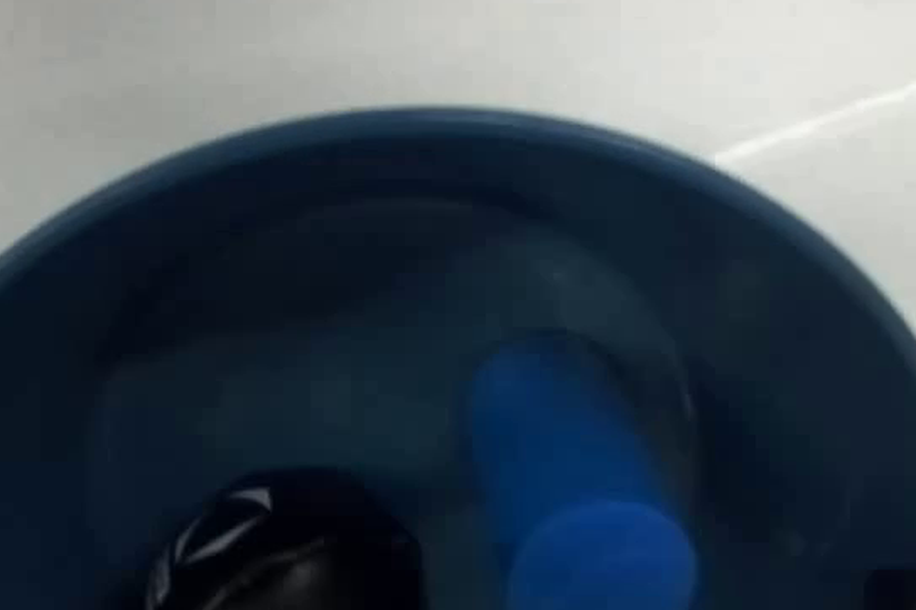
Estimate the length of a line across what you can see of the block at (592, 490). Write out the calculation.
Physical size ≈ 2.8 cm
Edge pixels: (488, 516), (659, 475)
Apparent size = √((659 − 488)² + (516 − 475)²) = 176 px
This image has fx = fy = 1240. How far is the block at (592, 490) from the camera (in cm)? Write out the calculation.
Distance = focal length × physical size ÷ apparent size = 1240 × 2.8 ÷ 176 = 19.7 cm
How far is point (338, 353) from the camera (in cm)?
23.1
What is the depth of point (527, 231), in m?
0.222
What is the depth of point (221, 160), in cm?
14.4
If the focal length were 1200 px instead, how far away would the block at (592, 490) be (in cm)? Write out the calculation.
Distance = focal length × physical size ÷ apparent size = 1200 × 2.8 ÷ 176 = 19.1 cm
